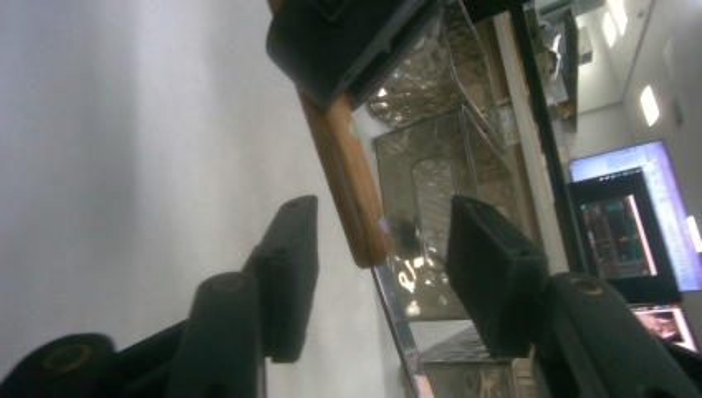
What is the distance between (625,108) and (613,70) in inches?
16.58

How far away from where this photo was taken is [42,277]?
0.318 feet

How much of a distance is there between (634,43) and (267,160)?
478.8 cm

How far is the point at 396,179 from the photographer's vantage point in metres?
0.279

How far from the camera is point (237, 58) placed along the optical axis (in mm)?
182

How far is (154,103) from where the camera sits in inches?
5.38

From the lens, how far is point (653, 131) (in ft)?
11.568

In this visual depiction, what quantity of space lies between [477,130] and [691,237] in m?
3.979

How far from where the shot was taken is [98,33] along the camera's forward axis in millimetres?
124

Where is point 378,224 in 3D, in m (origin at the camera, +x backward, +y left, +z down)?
(-0.097, -0.007, 0.007)

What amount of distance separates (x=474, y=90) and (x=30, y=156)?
511 millimetres

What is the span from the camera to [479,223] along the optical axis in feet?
0.269

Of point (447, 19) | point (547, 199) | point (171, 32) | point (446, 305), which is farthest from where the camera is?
point (547, 199)

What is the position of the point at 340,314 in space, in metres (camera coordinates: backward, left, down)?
(-0.210, 0.006, 0.067)

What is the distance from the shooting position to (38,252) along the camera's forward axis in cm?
9.7

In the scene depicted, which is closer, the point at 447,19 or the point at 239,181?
the point at 239,181

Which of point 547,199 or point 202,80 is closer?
point 202,80

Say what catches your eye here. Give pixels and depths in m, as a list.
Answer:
- lit monitor (620, 228): 1.528 m
